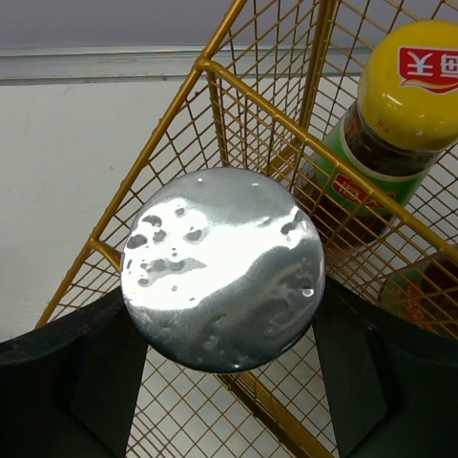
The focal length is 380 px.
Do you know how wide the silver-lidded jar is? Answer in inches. 2.2
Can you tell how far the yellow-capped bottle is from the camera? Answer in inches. 3.7
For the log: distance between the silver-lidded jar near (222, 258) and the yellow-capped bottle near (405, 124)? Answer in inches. 2.3
